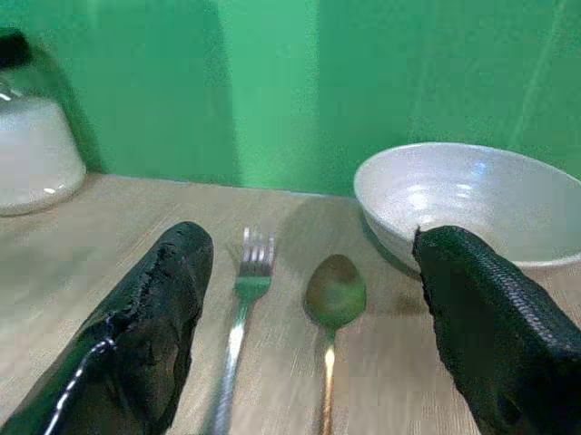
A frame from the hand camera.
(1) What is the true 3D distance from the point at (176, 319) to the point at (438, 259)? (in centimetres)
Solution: about 6.1 cm
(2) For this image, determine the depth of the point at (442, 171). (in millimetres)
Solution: about 305 mm
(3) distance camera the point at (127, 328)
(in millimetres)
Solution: about 60 mm
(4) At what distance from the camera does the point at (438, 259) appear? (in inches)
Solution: about 3.4 in
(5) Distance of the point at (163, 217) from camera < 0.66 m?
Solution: yes
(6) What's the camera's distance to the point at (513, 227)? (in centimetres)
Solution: about 27.4 cm
